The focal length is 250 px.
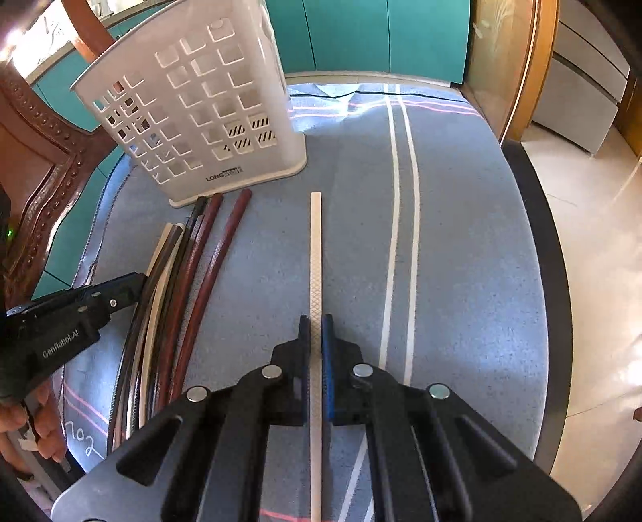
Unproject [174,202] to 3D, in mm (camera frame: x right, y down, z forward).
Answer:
(-107, -44, 158)

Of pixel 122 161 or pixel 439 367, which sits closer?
pixel 439 367

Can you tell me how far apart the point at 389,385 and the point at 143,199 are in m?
0.228

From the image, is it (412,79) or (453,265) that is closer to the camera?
(453,265)

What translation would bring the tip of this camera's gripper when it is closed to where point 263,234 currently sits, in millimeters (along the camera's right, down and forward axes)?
(-32, -52, 9)

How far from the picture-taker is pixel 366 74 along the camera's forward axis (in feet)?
3.193

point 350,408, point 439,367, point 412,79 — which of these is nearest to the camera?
point 350,408

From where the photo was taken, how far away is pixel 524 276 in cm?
9.7

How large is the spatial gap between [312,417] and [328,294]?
0.059m

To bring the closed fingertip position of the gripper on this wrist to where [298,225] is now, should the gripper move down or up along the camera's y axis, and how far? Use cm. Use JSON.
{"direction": "up", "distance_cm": 5.7}

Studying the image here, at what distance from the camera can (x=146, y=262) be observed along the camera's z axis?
0.147 meters

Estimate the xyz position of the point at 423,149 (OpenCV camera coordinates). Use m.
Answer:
(0.071, -0.075, 0.143)

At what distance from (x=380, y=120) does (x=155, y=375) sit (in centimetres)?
23.3

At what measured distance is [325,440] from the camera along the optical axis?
0.288 feet

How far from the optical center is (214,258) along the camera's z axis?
0.439ft

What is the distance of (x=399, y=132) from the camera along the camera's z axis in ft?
0.508

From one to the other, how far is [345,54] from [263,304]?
129.9 centimetres

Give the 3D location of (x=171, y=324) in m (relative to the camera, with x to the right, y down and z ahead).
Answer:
(-0.084, 0.036, 0.120)

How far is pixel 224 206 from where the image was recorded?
153 millimetres

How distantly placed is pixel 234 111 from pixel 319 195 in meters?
0.070

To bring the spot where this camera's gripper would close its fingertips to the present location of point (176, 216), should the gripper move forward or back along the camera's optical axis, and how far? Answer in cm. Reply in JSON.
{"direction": "forward", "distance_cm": 2.9}

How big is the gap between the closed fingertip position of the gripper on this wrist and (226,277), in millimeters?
58

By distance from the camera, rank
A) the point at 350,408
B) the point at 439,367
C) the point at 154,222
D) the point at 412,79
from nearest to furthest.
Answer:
the point at 350,408, the point at 439,367, the point at 154,222, the point at 412,79

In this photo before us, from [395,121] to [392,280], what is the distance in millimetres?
129

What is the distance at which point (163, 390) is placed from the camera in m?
0.105

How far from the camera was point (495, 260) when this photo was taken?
0.105 metres

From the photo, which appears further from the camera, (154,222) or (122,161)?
(122,161)
